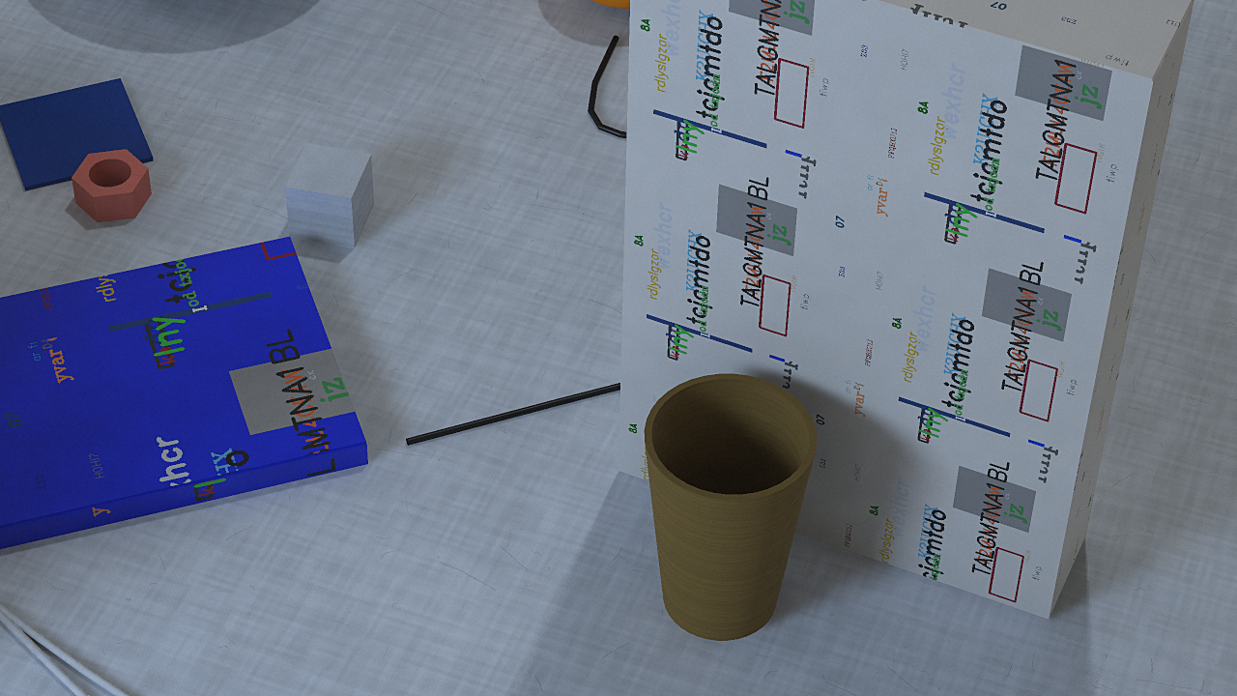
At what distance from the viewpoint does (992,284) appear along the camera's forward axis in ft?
3.643

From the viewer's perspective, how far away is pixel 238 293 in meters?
1.338

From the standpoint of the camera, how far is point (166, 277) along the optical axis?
1.345 metres

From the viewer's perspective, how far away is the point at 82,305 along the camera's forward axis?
1.331 meters

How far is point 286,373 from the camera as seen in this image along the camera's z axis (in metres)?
1.302

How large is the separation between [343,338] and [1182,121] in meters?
0.446

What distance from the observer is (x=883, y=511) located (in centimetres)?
122.4

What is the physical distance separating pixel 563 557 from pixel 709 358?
0.374ft

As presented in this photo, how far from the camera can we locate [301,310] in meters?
1.331

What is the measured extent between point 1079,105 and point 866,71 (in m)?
0.082

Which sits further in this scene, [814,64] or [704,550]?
[704,550]

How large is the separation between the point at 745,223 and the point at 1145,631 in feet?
0.840

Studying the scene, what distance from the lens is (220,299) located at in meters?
1.335

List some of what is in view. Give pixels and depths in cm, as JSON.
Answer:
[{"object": "nut", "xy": [109, 174], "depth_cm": 140.5}, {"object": "tile", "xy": [71, 130], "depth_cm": 143.4}]

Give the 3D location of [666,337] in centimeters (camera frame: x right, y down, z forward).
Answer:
(2.0, -0.4, 121.0)

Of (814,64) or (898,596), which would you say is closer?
(814,64)

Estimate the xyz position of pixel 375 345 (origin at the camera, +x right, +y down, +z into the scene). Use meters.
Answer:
(-0.113, -0.001, 1.335)

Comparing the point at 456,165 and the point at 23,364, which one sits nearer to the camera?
the point at 23,364
